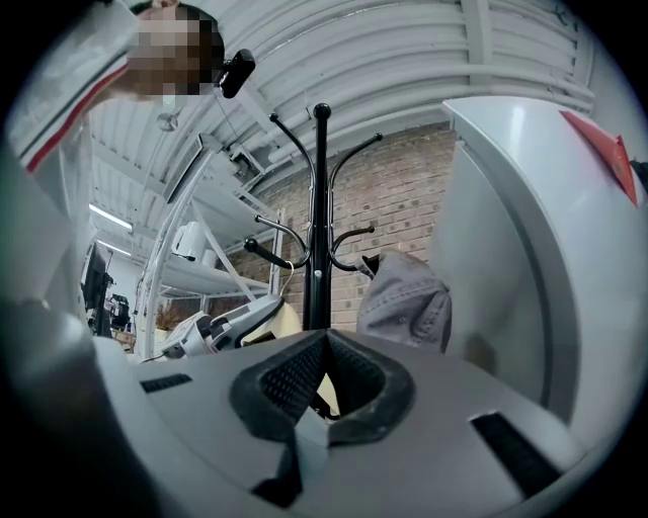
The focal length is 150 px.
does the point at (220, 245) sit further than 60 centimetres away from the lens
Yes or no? yes
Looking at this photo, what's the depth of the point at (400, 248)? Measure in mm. About 697 millimetres.
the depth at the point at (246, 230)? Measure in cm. Its depth is about 107.8 centimetres.
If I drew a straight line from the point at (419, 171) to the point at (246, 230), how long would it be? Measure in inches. About 48.9 inches.
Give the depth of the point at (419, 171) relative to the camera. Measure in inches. The point at (419, 171) sits about 30.4 inches away.
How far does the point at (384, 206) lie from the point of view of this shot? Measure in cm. 80.9 centimetres, roughly.
